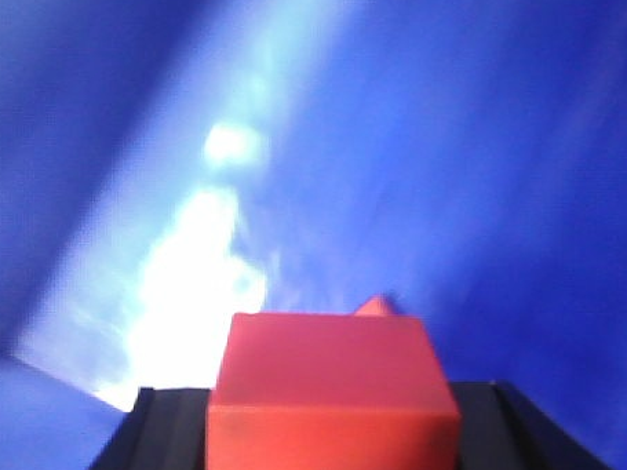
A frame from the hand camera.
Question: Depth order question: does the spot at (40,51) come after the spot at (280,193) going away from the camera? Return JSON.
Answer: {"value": false}

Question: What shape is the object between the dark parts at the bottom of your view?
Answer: It is a boxy block with flat faces and straight edges.

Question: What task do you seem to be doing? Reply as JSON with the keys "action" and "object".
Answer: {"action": "holding or moving", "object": "red block"}

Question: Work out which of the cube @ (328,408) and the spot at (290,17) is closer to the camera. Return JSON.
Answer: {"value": "cube @ (328,408)"}

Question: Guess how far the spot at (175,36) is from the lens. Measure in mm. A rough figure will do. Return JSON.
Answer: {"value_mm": 339}

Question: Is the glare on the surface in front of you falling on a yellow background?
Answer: No, the background that the glare falls on is blue.

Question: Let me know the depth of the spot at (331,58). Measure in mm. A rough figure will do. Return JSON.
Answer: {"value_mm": 338}

